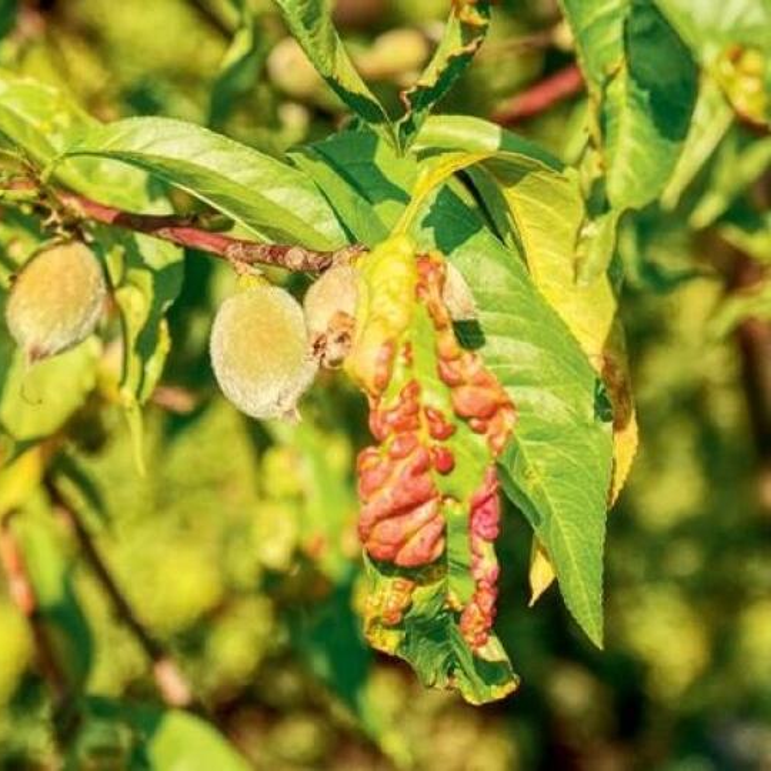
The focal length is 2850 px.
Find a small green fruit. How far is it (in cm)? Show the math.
Pixel: (261, 353)
Edge pixels: (252, 289), (273, 417)
Span in the image = √((273 - 252)² + (417 - 289)²) = 130 px
Physical span ≈ 2.4 cm
Depth = focal length × physical span / span in the image = 2850 × 2.4 / 130 = 52.6 cm
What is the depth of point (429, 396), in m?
0.471
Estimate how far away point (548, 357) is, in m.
0.501
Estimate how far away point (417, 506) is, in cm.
47.5
